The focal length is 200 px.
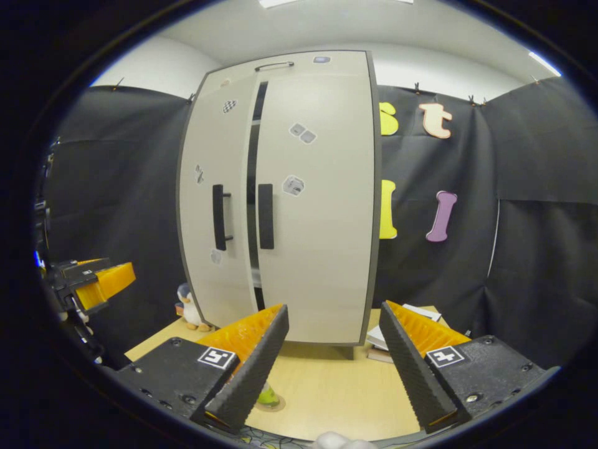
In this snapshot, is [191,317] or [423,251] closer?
[191,317]

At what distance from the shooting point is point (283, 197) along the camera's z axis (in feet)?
1.324

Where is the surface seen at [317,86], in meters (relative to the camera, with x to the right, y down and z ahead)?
(0.026, -0.361, 0.356)

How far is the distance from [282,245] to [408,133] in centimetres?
92.3

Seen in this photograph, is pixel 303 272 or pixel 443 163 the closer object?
pixel 303 272

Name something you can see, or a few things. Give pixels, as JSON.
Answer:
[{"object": "dark slit", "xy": [253, 187]}]

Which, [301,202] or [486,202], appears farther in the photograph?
[486,202]

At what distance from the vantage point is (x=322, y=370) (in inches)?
18.92

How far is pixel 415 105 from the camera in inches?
30.28

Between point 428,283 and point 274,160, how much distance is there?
105.1 cm

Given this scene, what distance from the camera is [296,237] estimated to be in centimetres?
41.5

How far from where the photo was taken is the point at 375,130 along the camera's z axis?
0.361 m

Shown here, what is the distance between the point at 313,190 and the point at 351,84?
31.0 cm

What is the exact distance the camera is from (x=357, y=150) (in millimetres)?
372

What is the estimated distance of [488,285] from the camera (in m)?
0.710

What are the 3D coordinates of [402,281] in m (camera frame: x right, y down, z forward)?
(0.549, 0.353, 0.931)

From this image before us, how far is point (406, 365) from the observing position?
6.5 centimetres

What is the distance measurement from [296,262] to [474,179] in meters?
1.026
